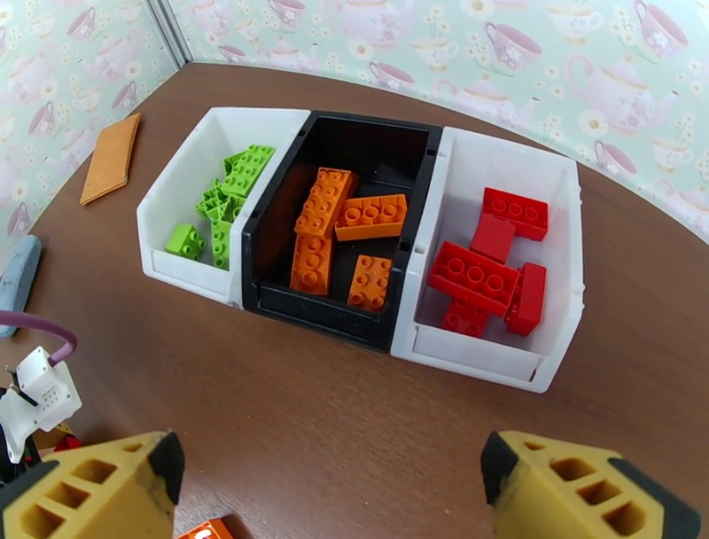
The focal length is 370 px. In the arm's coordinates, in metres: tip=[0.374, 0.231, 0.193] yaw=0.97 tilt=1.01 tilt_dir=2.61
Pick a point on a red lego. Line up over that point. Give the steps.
Red lego: pixel (523, 316)
Where the gripper would land: (373, 464)
Offset right in the image ≈ 0.116 m
Offset up in the image ≈ 0.093 m
Image right, in the arm's axes = (cos(yaw), sin(yaw)) = (cos(0.97), sin(0.97)) = (0.565, 0.825)
Image up, in the arm's axes = (-sin(yaw), cos(yaw)) = (-0.825, 0.565)
Move = offset right × image right + offset up × image up = 0.116 × (0.565, 0.825) + 0.093 × (-0.825, 0.565) = (-0.011, 0.148) m
Goal = tip + move = (0.374, 0.231) + (-0.011, 0.148) = (0.363, 0.379) m
Distance to move = √((-0.011)² + 0.148²) = 0.148 m
Lined up before moving (within 0.02 m)? 0.148 ≥ 0.02, so no
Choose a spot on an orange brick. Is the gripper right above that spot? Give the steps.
Orange brick: pixel (308, 274)
Where the gripper would land: (373, 464)
Offset right in the image ≈ -0.047 m
Offset up in the image ≈ 0.151 m
Image right, in the arm's axes = (cos(yaw), sin(yaw)) = (cos(0.97), sin(0.97)) = (0.565, 0.825)
Image up, in the arm's axes = (-sin(yaw), cos(yaw)) = (-0.825, 0.565)
Move = offset right × image right + offset up × image up = -0.047 × (0.565, 0.825) + 0.151 × (-0.825, 0.565) = (-0.151, 0.047) m
Goal = tip + move = (0.374, 0.231) + (-0.151, 0.047) = (0.223, 0.278) m
Distance to move = √((-0.151)² + 0.047²) = 0.158 m
Lined up (within 0.02 m)? 0.158 ≥ 0.02, so no
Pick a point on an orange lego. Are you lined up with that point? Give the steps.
Orange lego: pixel (368, 217)
Where the gripper would land: (373, 464)
Offset right in the image ≈ 0.004 m
Offset up in the image ≈ 0.197 m
Image right, in the arm's axes = (cos(yaw), sin(yaw)) = (cos(0.97), sin(0.97)) = (0.565, 0.825)
Image up, in the arm's axes = (-sin(yaw), cos(yaw)) = (-0.825, 0.565)
Move = offset right × image right + offset up × image up = 0.004 × (0.565, 0.825) + 0.197 × (-0.825, 0.565) = (-0.160, 0.115) m
Goal = tip + move = (0.374, 0.231) + (-0.160, 0.115) = (0.214, 0.346) m
Distance to move = √((-0.160)² + 0.115²) = 0.197 m
Lined up (within 0.02 m)? 0.197 ≥ 0.02, so no
